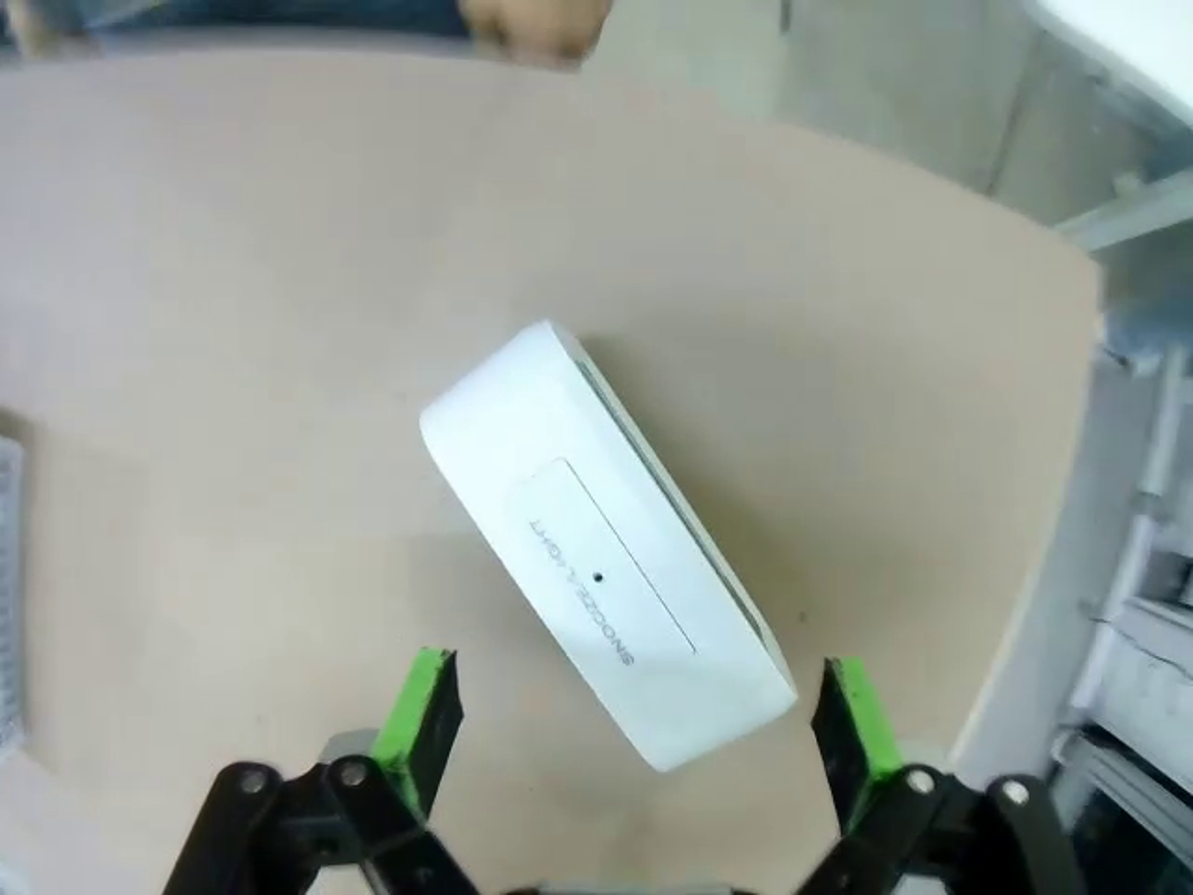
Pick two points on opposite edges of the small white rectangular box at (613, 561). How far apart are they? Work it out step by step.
Real size: about 13.0 cm
Opposite edges: (481, 365), (733, 739)
Apparent size = sqrt((733 - 481)^2 + (739 - 365)^2) = 451 px
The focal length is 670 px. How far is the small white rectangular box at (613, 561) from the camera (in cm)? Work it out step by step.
Distance from the camera = focal length * real size / apparent size = 670 * 13.0 / 451 = 19.3 cm
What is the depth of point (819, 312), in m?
0.233
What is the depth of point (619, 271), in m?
0.238
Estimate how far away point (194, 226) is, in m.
0.251
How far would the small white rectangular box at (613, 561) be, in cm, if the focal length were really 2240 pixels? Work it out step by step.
Distance from the camera = focal length * real size / apparent size = 2240 * 13.0 / 451 = 64.6 cm
